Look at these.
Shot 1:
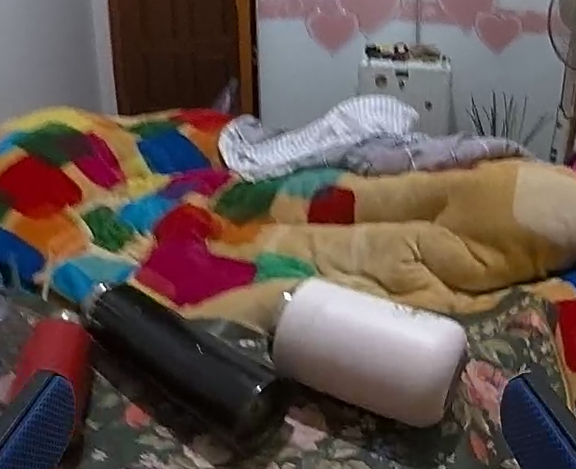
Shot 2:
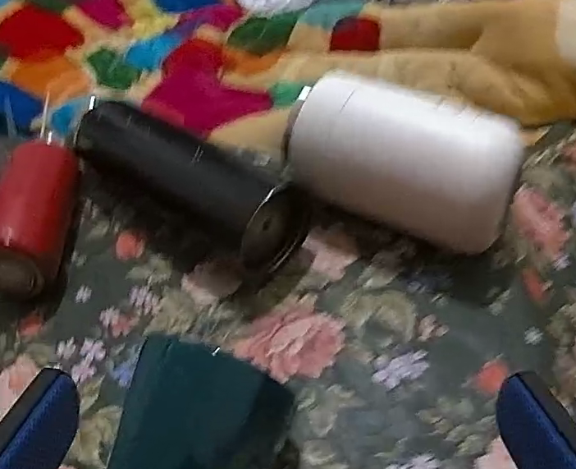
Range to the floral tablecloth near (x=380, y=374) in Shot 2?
Approximately 24.4 cm.
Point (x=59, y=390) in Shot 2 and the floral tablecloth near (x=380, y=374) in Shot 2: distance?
Around 17.5 cm, point to point.
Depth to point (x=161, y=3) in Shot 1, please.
I'd estimate 250.5 cm.
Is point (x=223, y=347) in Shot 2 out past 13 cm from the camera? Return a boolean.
true
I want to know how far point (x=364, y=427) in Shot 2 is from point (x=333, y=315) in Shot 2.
I get 6.7 cm.
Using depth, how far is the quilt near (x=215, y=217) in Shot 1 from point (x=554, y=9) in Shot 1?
Just about 132.4 cm.
